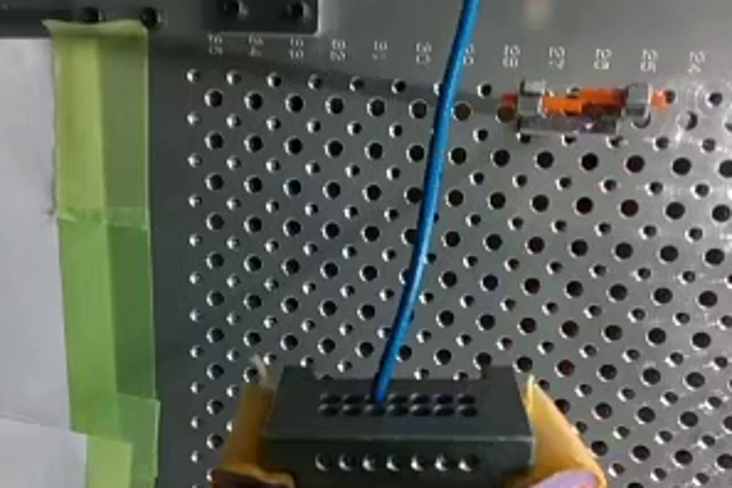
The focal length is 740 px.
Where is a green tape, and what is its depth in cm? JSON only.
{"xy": [99, 50], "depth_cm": 36.4}
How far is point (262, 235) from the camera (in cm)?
37.2
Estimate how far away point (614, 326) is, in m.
0.360
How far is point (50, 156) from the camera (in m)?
0.381
